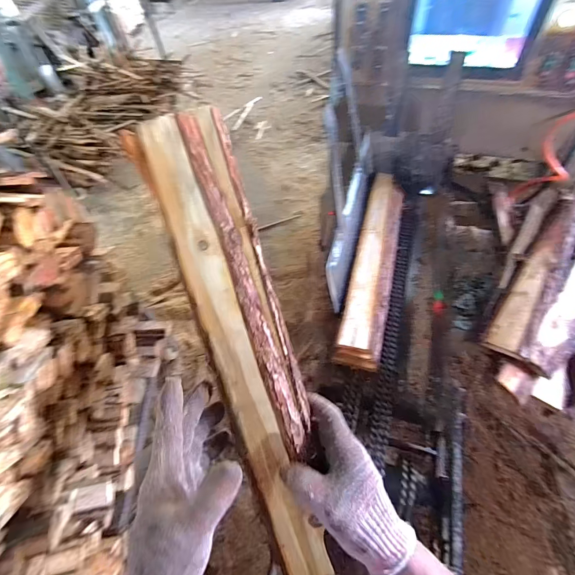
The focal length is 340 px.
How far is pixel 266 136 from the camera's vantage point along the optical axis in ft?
8.56

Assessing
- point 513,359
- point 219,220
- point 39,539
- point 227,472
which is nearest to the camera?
point 227,472

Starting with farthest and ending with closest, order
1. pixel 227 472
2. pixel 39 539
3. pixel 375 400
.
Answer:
pixel 39 539
pixel 375 400
pixel 227 472

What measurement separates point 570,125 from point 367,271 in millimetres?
620

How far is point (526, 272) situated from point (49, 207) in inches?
42.01

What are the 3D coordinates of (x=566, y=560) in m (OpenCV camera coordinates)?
(0.900, 0.874, 1.109)

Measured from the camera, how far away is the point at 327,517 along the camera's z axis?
0.32 meters

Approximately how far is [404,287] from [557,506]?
109.9 cm

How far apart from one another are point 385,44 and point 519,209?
0.52 m

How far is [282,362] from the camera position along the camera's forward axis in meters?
0.37

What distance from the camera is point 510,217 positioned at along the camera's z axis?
790mm

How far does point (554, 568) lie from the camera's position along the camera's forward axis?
1.10 m

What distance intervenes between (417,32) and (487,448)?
4.655ft

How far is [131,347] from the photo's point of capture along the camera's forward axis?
4.459 ft

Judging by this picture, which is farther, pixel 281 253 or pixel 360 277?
pixel 281 253

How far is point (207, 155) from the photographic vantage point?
36.1 cm

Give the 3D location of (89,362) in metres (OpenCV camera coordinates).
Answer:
(-0.545, 0.204, 0.947)

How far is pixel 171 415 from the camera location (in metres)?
0.32

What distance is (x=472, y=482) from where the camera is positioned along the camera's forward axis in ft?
4.12

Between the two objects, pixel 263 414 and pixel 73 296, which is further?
pixel 73 296

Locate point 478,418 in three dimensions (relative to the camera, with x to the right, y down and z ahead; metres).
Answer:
(0.768, 0.522, 1.357)

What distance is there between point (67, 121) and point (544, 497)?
3.19m

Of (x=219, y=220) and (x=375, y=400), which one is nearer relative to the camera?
(x=219, y=220)
